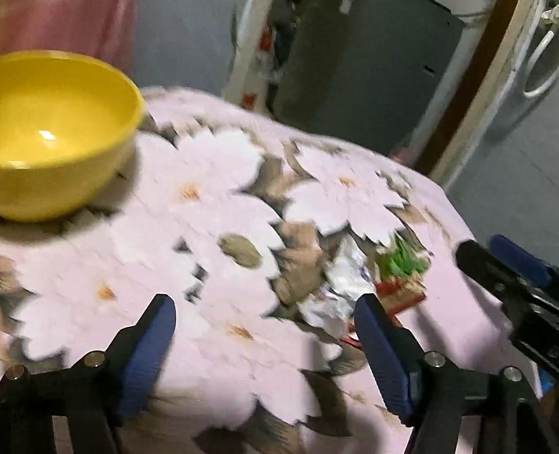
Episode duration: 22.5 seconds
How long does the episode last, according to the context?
The episode lasts 22.5 seconds.
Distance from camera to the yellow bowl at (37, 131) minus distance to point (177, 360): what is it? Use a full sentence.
The yellow bowl at (37, 131) is more remote from the camera than point (177, 360) by 0.045 metres.
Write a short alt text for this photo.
A gripper reaching towards small wrapper-like items on a flowered tablecloth.
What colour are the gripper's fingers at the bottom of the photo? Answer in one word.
Black
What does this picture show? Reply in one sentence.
A robot gripper's dark fingers are over a small pile of crinkled wrapper-like items on a table with a floral cloth, with a bowl at the left.
